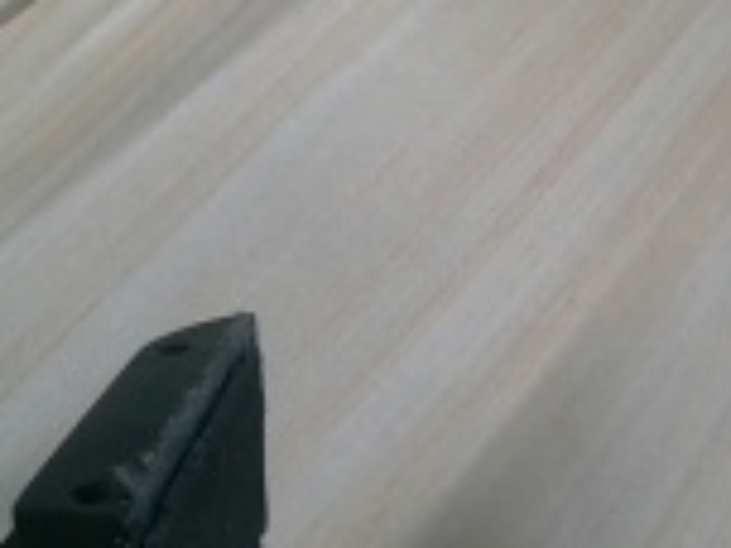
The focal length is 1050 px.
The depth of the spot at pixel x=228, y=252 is 16 cm.
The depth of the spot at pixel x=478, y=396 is 15 cm.
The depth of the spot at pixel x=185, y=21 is 18 cm.
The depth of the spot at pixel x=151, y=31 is 18 cm.
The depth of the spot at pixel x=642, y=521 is 15 cm.
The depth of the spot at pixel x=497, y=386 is 15 cm.
